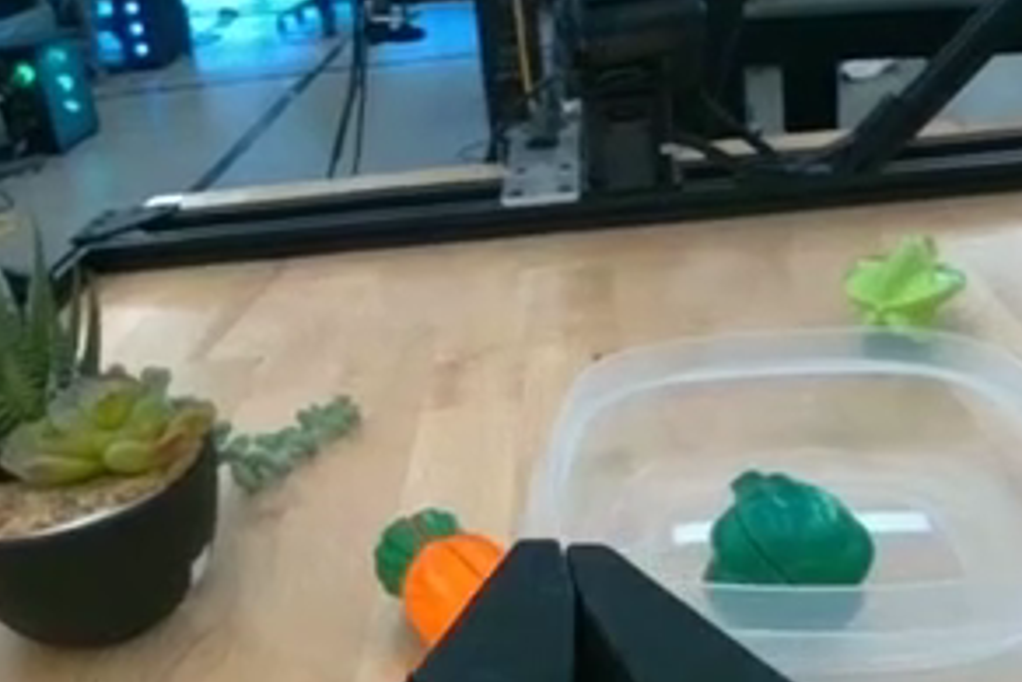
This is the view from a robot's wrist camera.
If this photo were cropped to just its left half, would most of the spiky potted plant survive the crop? yes
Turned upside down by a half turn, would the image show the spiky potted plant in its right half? yes
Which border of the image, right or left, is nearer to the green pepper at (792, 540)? right
